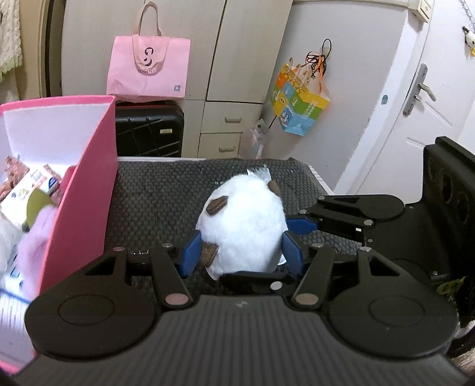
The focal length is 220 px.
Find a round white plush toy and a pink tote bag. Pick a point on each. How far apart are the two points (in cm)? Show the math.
Round white plush toy: pixel (241, 224), depth ≈ 14.4 cm
Pink tote bag: pixel (147, 67), depth ≈ 70.4 cm
Gap across the image ≈ 58.1 cm
Depth gap = 70.4 - 14.4 = 56.0 cm
Distance = sqrt(gap across the image^2 + depth gap^2) = sqrt(58.1^2 + 56.0^2) = 80.7 cm
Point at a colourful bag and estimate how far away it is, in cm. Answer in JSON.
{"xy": [299, 97], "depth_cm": 76.6}
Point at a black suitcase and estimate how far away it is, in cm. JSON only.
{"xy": [147, 129], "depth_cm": 76.2}
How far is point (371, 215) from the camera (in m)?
0.151
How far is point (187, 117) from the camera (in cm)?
105.3
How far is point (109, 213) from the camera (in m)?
0.231
